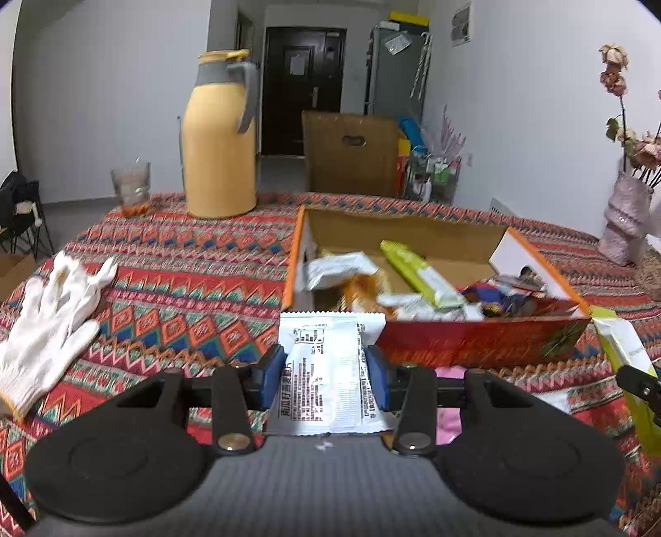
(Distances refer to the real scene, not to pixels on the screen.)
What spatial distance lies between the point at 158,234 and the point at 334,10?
4.706 metres

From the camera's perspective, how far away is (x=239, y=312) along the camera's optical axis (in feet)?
1.065

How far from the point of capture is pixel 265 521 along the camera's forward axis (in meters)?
0.037

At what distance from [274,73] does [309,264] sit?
469.4 centimetres

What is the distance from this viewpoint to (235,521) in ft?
0.118

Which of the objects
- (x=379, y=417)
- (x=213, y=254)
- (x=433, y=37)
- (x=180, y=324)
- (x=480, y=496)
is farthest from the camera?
(x=433, y=37)

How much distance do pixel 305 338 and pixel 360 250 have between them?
1.031ft

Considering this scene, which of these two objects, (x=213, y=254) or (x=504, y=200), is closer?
(x=213, y=254)

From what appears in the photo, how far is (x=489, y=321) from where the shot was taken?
227 millimetres

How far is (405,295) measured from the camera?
13.27 inches

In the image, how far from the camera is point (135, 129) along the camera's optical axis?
223.5 centimetres

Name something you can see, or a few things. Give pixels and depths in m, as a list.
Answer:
- box (475, 343): 0.244 m
- white packet (326, 364): 0.136 m

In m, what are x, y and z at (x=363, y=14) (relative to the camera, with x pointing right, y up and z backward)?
(0.553, 3.808, -3.273)

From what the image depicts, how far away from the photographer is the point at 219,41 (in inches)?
83.79

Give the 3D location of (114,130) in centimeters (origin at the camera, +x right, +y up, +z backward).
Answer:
(-203.4, 139.7, -221.0)

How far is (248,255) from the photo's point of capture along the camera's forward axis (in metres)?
0.430

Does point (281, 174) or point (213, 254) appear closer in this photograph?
point (213, 254)

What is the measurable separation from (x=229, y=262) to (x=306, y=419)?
0.325m
